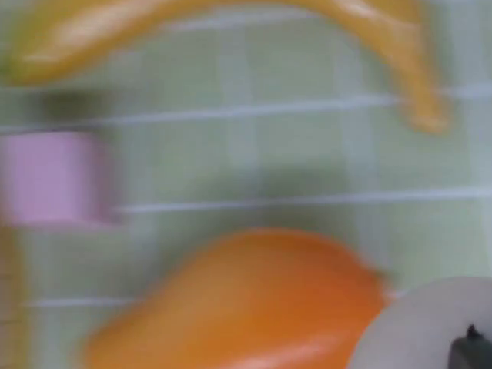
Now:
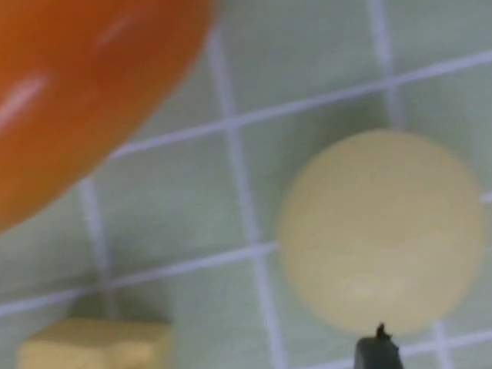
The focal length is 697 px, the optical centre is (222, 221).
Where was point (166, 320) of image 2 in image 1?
out of view
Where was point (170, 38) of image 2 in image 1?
hidden
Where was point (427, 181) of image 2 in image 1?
out of view
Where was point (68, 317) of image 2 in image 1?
out of view
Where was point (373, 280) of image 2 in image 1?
out of view
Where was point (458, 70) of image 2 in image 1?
out of view
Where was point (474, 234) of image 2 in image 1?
out of view
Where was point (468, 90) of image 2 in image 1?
out of view
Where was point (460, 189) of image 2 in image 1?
out of view
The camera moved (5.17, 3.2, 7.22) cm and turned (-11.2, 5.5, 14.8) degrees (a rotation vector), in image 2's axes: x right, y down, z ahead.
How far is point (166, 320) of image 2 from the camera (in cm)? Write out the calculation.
In image 1: out of view, so can't triangulate
Estimated depth ≈ 21.9 cm
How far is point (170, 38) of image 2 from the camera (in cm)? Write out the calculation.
In image 1: hidden, so can't triangulate
Estimated depth ≈ 17.7 cm
